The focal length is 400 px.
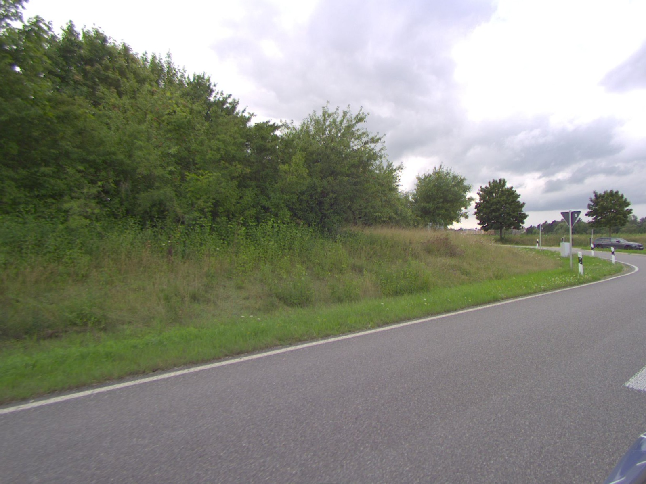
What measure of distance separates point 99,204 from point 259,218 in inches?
214

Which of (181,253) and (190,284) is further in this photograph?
(181,253)

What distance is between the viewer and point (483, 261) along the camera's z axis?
18.7 metres

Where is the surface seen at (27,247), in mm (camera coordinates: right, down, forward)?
(-6334, 103, 8738)

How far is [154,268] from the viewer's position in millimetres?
9839

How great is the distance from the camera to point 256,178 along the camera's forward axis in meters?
17.2

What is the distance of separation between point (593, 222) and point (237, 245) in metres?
66.6

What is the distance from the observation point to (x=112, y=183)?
10053 mm

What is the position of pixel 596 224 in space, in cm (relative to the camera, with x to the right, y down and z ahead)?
(4268, -271, 6163)

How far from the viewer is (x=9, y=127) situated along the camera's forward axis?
33.3 ft

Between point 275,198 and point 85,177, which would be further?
point 275,198

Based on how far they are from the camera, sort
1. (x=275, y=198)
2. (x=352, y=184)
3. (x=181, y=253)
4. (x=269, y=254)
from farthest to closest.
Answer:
(x=352, y=184)
(x=275, y=198)
(x=269, y=254)
(x=181, y=253)

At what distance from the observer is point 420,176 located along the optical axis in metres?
37.6

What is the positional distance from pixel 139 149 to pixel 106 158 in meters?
0.94

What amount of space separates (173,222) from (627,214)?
6946 cm

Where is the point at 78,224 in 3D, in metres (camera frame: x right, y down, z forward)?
(-5.60, -0.40, 9.29)

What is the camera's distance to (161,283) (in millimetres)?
9030

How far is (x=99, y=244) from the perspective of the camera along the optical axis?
986cm

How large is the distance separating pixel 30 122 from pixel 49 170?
48.4 inches

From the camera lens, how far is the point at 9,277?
7.86m

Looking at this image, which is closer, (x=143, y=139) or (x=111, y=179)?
(x=111, y=179)

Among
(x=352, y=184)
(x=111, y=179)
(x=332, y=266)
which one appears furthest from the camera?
(x=352, y=184)

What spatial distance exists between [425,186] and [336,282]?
88.7 feet
